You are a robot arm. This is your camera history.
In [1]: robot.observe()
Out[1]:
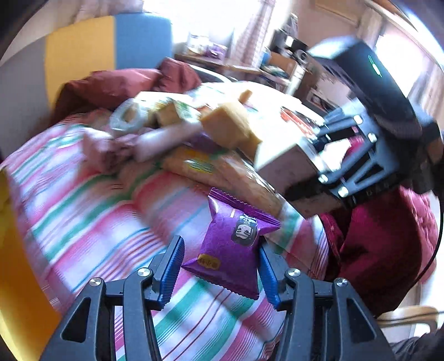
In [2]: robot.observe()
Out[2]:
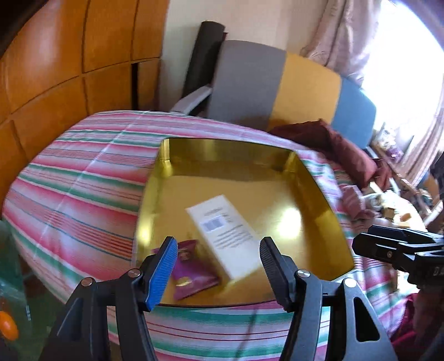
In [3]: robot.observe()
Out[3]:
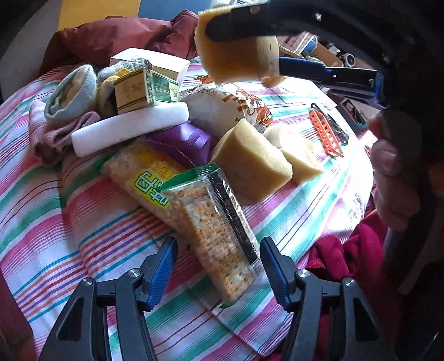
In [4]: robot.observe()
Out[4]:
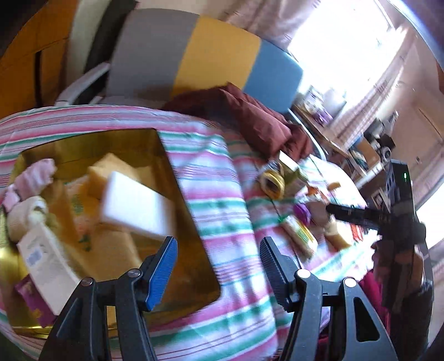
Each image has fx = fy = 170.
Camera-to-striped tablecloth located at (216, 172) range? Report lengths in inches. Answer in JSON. {"estimate_in": 12.7}
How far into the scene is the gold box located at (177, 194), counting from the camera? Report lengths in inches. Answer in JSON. {"estimate_in": 8.4}
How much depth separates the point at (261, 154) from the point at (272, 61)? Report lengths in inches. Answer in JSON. {"estimate_in": 10.3}
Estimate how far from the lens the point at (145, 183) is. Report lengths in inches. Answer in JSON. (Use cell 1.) {"estimate_in": 7.5}
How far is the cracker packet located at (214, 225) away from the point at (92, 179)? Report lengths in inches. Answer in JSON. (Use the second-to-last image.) {"estimate_in": 4.7}
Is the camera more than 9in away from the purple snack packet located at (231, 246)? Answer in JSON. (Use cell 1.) {"estimate": false}
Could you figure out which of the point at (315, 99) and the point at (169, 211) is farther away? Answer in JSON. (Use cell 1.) {"estimate": "point at (315, 99)"}
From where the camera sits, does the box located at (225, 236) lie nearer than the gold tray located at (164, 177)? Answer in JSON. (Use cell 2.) {"estimate": true}
